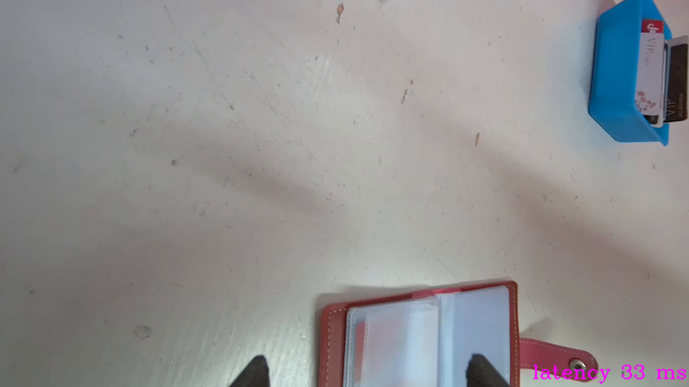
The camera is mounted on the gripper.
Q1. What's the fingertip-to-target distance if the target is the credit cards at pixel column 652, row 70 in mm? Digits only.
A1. 383

